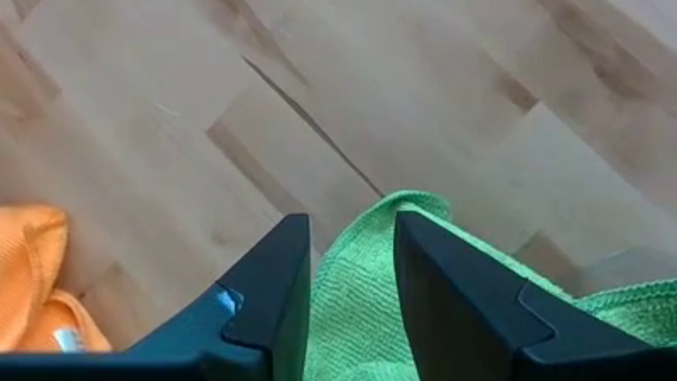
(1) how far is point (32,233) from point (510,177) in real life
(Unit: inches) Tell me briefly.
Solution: ~10.0 inches
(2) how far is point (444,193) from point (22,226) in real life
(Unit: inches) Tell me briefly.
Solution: ~8.9 inches
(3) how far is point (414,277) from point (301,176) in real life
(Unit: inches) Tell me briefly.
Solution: ~7.8 inches
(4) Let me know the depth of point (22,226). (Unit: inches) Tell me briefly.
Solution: About 11.5 inches from the camera.
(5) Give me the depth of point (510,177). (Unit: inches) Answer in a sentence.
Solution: The depth is 10.7 inches.
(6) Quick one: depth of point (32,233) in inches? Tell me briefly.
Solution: Depth: 11.5 inches.
